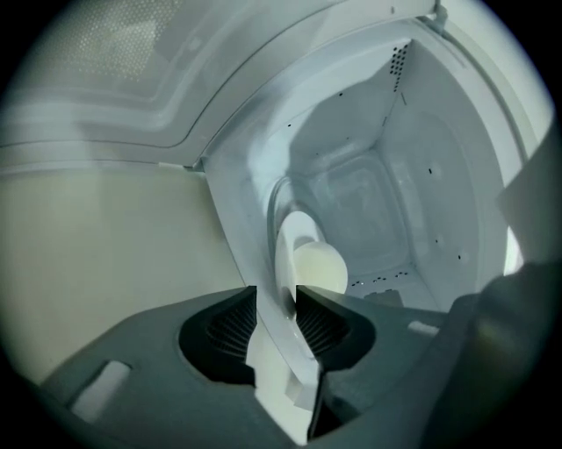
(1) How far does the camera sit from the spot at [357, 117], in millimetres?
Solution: 134
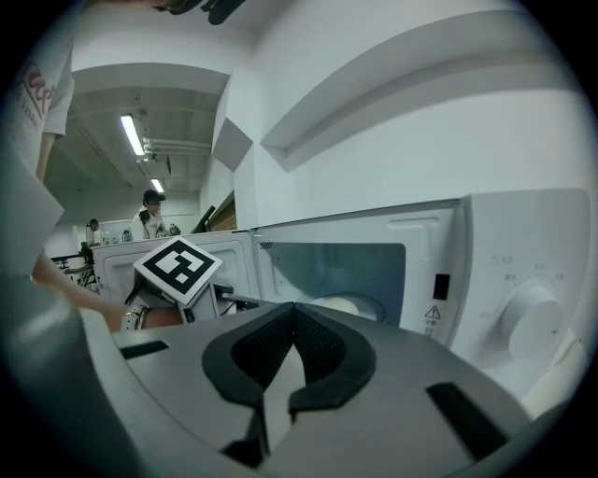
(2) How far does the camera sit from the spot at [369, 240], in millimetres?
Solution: 127
